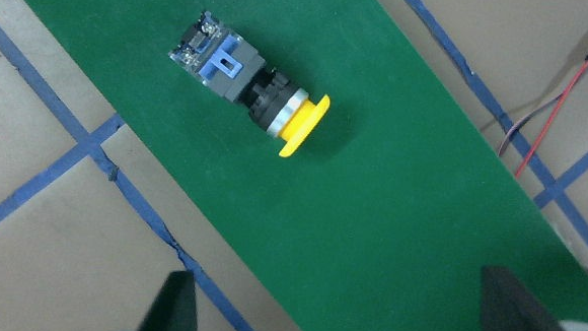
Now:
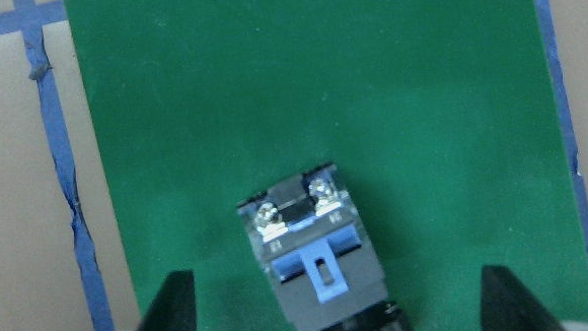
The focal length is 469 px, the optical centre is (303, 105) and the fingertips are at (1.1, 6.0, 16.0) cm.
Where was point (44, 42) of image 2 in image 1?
[106, 154]
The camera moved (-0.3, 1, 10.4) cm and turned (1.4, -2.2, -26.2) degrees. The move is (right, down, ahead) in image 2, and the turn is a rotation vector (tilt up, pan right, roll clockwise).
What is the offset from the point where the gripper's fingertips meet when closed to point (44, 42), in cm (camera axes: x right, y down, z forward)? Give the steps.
In image 1: (106, 154)
Lens distortion: small
Corrected for the turn = (106, 154) rotated by (-1.4, 2.2, 26.2) degrees = (122, 78)
Disparity in x = 122 - 44 = 78 px
Pixels from centre = 122 - 303 = -181 px
Depth = (focal length * move right - pixels from centre * move ahead) / disparity = (469 * (-0.3) - (-181) * 10.4) / 78 = (-140.7 - (-1882.4)) / 78 = 1741.7 / 78 = 22.3 cm
Right of the camera = (x - centre x) * depth / focal length = (44 - 303) * 22.3 / 469 = -12.3 cm
Down from the camera = (y - centre y) * depth / focal length = (42 - 105) * 22.3 / 469 = -3.0 cm
Offset = (right, down, depth) - fingertips = (-12.3, -3.0, 22.3) - (1.1, 6.0, 16.0) = (-13.4, -9.0, 6.3) cm
Would the fingertips close on that exact spot? no
